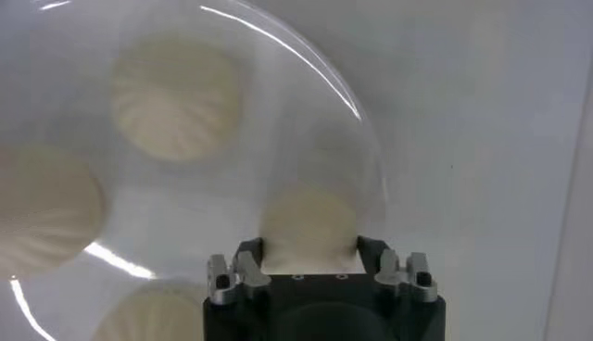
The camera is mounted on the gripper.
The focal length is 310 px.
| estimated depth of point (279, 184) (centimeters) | 25 |
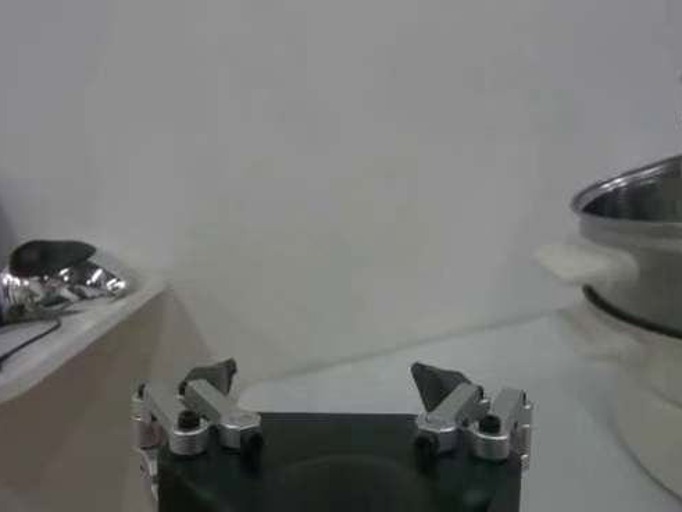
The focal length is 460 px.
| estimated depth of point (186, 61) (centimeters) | 63 |
